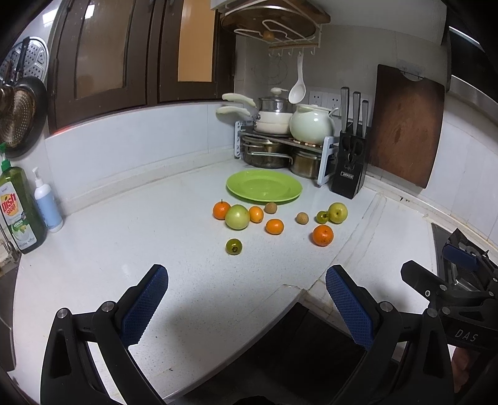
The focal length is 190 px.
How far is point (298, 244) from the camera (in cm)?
36.0
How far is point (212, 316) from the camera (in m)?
0.23
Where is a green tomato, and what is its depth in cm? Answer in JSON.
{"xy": [234, 245], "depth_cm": 32.4}
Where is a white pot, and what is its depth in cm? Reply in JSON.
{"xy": [312, 122], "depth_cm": 52.4}
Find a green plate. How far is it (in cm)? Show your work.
Location: (263, 186)
Edge pixels: (226, 185), (301, 185)
Size in pixels = 301 - 226 = 75 px
True size ≈ 22.3 cm
Depth = focal length · true size / size in pixels = 190 · 22.3 / 75 = 56.5 cm
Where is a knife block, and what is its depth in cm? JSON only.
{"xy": [353, 151], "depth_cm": 46.8}
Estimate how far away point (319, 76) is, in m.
0.60
